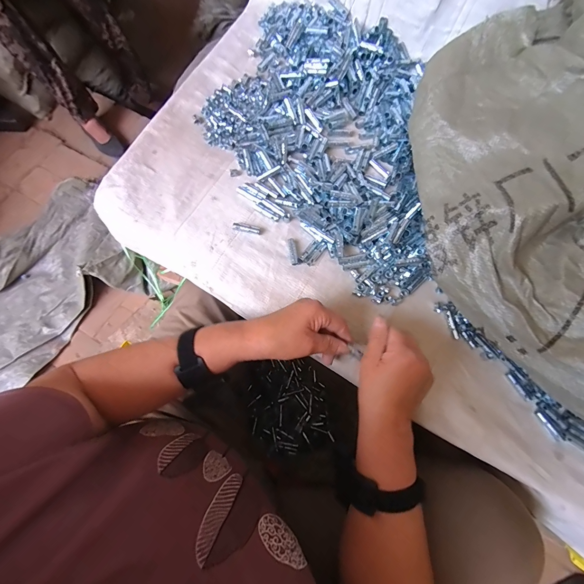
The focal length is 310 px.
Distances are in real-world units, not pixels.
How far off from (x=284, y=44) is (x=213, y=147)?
23.1 cm

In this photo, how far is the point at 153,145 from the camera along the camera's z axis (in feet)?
1.637

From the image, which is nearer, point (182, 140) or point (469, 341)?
point (469, 341)

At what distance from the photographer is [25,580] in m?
0.173

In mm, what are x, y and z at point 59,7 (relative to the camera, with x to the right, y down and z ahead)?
(-734, -899, 969)

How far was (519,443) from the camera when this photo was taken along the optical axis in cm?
39.4

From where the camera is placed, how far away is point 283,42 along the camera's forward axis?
21.18 inches

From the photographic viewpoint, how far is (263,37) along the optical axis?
1.783 ft

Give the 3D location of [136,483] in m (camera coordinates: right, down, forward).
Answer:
(-0.134, 0.165, 0.264)

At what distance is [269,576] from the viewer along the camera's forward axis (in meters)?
0.272

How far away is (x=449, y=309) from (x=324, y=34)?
494 millimetres

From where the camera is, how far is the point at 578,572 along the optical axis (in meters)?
0.824

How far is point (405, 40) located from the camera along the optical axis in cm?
50.1

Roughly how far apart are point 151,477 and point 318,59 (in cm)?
63.5

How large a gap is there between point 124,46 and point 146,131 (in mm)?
855

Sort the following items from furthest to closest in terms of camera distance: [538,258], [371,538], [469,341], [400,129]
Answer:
1. [400,129]
2. [469,341]
3. [538,258]
4. [371,538]

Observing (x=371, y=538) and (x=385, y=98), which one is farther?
(x=385, y=98)

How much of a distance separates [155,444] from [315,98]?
0.557 meters

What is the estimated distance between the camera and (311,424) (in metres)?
0.673

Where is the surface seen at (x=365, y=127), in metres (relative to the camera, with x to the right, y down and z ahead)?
(0.124, -0.276, 0.516)

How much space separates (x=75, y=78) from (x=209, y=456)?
1.441 meters

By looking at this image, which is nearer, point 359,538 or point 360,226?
point 359,538

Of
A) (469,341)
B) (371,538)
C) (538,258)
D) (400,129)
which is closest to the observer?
(371,538)
